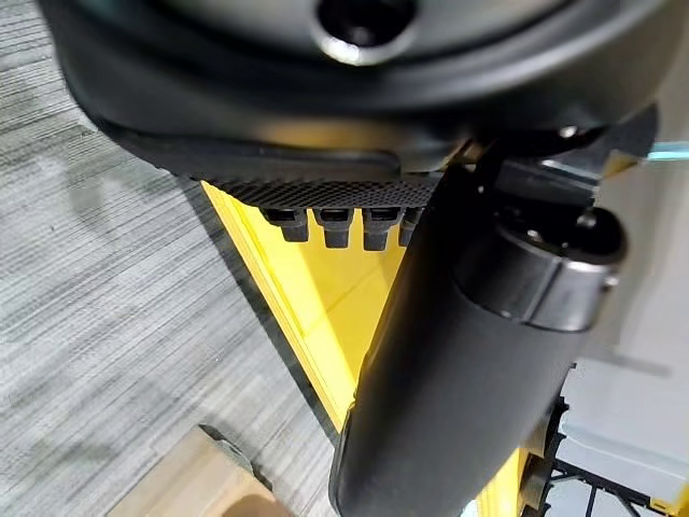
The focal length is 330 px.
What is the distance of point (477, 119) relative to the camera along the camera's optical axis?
5.2cm

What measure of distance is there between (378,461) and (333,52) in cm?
9.7

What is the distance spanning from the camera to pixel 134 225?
0.623 m

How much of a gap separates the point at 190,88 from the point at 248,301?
2.752 feet

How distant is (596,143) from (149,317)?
2.551ft

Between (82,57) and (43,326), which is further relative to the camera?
(43,326)

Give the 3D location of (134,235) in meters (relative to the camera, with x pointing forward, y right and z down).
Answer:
(0.626, -0.428, -0.067)

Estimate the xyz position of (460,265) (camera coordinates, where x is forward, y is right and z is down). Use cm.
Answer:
(6.5, 1.9, -0.1)

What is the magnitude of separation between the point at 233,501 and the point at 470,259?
824 millimetres

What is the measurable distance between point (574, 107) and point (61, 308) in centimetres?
74.6

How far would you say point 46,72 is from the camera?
49.7cm

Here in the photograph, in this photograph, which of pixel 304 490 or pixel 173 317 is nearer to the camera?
pixel 173 317

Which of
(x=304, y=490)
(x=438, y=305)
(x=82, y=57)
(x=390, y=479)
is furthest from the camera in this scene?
(x=304, y=490)

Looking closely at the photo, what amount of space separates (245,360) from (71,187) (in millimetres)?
521

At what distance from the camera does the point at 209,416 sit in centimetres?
80.7

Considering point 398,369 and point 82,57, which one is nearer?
point 82,57

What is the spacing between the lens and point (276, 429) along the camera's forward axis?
989 millimetres

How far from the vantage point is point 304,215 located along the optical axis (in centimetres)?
13.2

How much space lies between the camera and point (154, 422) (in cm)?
70.8

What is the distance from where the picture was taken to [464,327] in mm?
69

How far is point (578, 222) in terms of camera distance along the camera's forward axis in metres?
0.064

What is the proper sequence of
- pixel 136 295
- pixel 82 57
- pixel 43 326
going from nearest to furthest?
pixel 82 57 → pixel 43 326 → pixel 136 295

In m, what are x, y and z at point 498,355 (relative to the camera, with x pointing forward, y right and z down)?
(0.070, 0.029, 0.018)
